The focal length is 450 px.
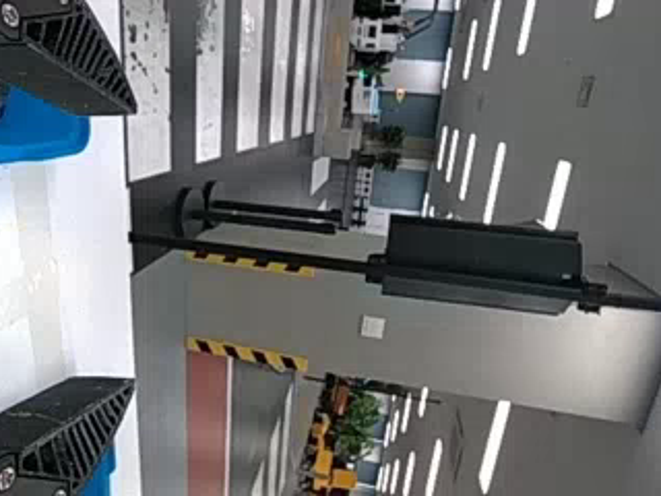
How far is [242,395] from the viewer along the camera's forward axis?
4358 millimetres

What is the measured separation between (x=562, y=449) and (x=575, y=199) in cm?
197.2

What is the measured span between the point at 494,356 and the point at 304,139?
4.11 metres

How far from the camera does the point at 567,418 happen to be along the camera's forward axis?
11.235 feet

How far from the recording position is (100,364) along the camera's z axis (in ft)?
2.09

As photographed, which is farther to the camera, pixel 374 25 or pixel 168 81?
pixel 374 25

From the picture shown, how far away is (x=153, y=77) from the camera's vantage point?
6.665 ft

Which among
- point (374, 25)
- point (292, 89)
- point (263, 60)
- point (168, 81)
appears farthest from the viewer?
point (374, 25)

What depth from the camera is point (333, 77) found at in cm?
698.1

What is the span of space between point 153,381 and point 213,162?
4.688 feet

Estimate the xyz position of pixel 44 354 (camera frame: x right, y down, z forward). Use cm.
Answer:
(-34.8, 13.0, 51.8)

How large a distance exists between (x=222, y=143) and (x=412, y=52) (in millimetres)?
10077

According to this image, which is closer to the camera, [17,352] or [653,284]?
[17,352]

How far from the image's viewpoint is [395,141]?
12753mm

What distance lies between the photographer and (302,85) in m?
5.24

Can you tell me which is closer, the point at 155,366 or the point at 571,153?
the point at 155,366

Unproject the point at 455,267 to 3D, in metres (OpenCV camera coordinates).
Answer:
(0.467, 0.074, 1.725)

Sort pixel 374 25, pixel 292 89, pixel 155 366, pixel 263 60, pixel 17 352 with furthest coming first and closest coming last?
pixel 374 25 → pixel 292 89 → pixel 263 60 → pixel 155 366 → pixel 17 352

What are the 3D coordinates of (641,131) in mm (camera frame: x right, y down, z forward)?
(1996, -755, 3000)

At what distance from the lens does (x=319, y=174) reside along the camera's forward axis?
7.63 metres

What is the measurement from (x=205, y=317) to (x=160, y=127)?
1192 millimetres

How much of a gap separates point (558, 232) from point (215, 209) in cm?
203.4

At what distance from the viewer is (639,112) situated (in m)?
3.05
